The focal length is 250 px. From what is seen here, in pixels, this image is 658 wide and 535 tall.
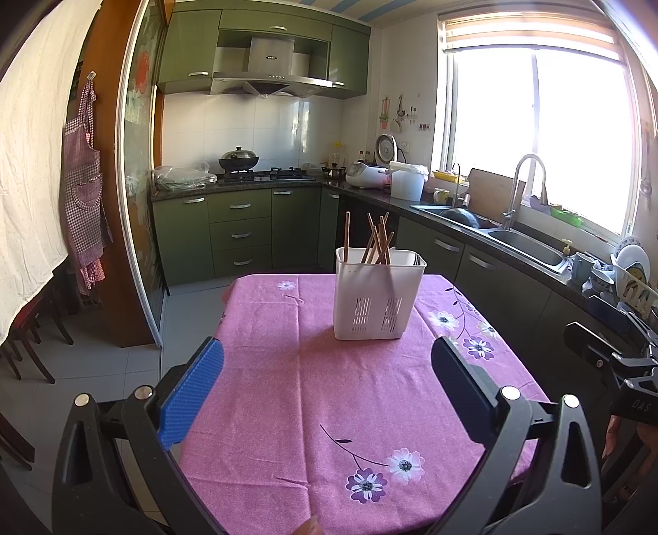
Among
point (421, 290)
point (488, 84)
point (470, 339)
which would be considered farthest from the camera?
point (488, 84)

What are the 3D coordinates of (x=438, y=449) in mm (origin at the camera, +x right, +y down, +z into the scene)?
(147, 237, 247)

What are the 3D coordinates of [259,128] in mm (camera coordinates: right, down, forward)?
(-601, -1262, 1954)

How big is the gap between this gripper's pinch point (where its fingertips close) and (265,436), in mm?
235

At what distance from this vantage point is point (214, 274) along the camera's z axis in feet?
5.955

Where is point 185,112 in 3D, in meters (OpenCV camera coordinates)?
(-1.190, -1.324, 1.579)

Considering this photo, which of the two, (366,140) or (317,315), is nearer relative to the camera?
(317,315)

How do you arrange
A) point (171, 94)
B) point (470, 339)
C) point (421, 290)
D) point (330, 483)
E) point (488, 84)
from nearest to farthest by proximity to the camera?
point (330, 483)
point (470, 339)
point (421, 290)
point (488, 84)
point (171, 94)

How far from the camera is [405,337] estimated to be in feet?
1.510

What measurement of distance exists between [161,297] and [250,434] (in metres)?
1.633

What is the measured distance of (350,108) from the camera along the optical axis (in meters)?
2.091

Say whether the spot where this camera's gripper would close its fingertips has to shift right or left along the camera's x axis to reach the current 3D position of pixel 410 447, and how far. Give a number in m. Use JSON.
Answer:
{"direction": "right", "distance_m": 0.108}

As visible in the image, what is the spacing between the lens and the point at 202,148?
70.84 inches

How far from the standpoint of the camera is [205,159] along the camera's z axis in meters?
1.848

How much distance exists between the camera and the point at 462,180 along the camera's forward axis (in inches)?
54.28

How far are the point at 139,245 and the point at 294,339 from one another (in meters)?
1.203

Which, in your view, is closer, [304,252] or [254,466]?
[254,466]

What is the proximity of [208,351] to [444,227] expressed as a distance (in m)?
1.041

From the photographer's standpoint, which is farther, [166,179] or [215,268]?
[215,268]

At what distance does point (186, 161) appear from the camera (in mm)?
1777

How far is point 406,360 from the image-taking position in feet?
1.325

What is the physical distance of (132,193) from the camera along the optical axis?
1.013 meters

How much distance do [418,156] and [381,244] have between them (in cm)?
162.1

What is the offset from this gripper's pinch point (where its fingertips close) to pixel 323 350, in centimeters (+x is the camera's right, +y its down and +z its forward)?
(-0.6, 10.3, 29.0)

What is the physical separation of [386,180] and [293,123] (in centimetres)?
114.6

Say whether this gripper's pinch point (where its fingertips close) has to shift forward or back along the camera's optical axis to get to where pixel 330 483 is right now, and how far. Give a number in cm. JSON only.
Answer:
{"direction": "forward", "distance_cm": 8.2}

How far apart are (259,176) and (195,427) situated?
1935mm
